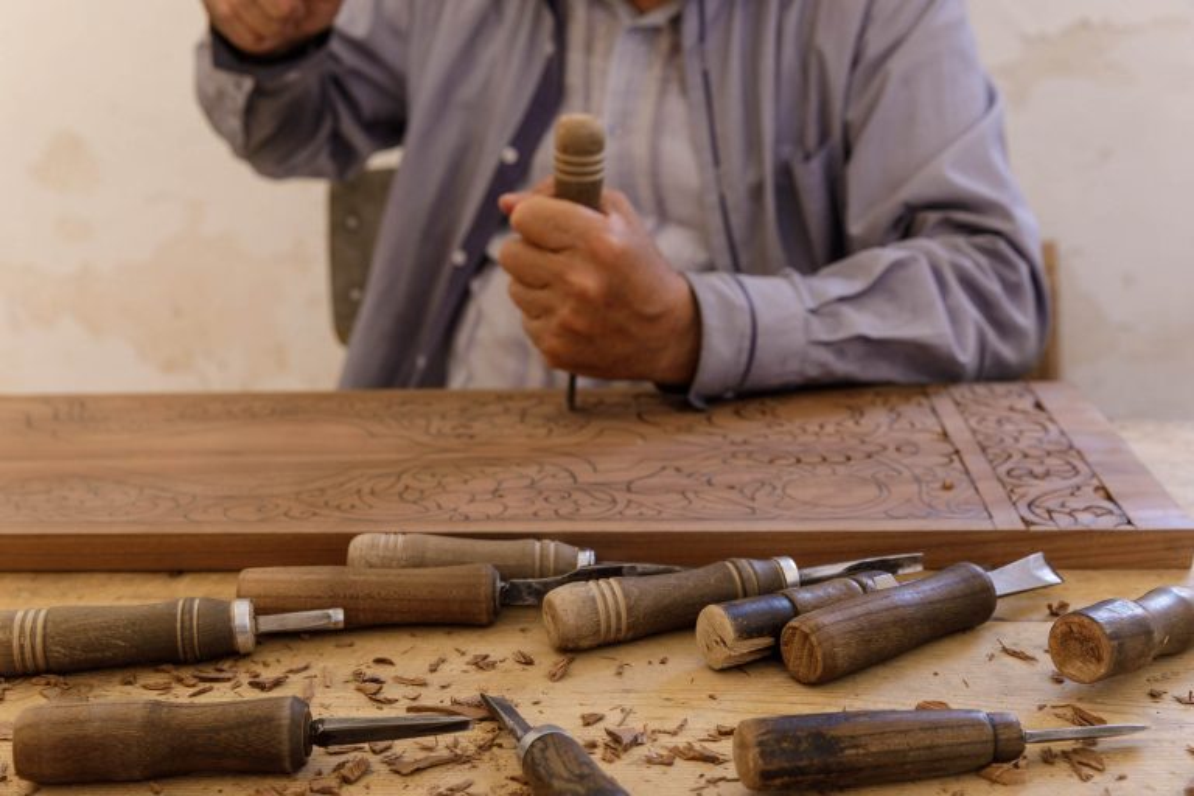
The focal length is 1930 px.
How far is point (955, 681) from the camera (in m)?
0.914
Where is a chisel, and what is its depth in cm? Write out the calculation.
Pixel: (190, 737)
Opposite edges: (13, 747), (470, 725)
Span in pixels = sqrt((470 - 13)^2 + (747 - 725)^2) = 458 px
Real span ≈ 20.0 cm
Depth = focal length * real span / span in pixels = 1930 * 20.0 / 458 = 84.3 cm
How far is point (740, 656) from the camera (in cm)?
91.4
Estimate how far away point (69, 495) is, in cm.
110.6
